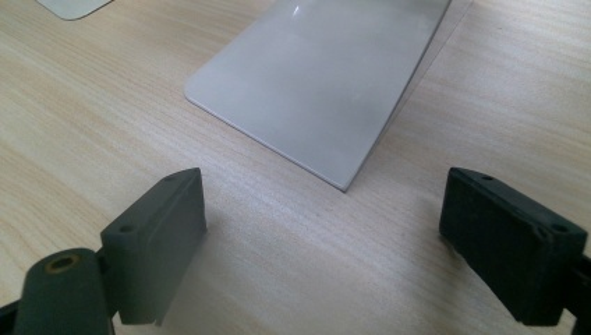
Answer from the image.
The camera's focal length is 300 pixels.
1. Between pixel (495, 242) and pixel (279, 117), which is nearer the lens?
pixel (495, 242)
2. Tell me the distance between the camera and pixel (457, 275). Use centimetres. Number only.
9.5
3. Which one's nearer, pixel (413, 113) or pixel (222, 28)?
pixel (413, 113)
4. Along the viewing direction, how far away is pixel (455, 303) (centimetres)? Number only.
9.2
5. How far away from the viewer does pixel (527, 289) sit (centimetres)? Number only.
6.4
